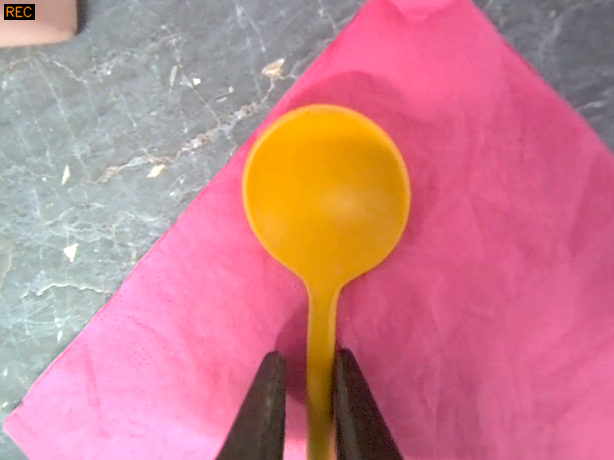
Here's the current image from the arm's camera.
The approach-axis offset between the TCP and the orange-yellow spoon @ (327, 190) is one centimetre.
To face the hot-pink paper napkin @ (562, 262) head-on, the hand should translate six centimetres to the right and three centimetres up.
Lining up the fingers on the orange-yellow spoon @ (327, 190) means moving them one centimetre to the right and five centimetres up.
